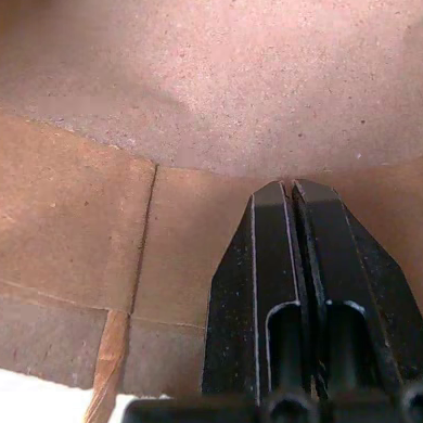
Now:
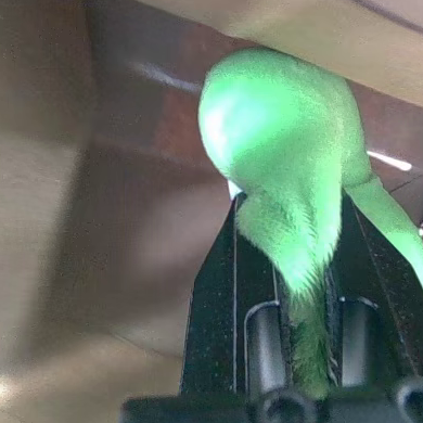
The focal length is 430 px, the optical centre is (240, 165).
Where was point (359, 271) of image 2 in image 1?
on the gripper
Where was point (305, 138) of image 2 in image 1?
moved
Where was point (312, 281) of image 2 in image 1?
moved
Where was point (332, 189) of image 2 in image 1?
moved
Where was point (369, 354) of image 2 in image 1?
on the gripper
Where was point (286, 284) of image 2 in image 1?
moved
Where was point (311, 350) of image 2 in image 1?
moved
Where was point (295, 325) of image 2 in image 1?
moved
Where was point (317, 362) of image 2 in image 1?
moved
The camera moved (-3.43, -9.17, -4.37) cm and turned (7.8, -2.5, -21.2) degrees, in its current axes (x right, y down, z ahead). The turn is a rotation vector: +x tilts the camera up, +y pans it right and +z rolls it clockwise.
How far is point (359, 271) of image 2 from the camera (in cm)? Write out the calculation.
Same point in image 1: it moves with the camera, so can't triangulate
Depth ≈ 6.9 cm
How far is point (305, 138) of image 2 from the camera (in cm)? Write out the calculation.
Same point in image 1: it moved, so can't triangulate
Depth ≈ 7.8 cm
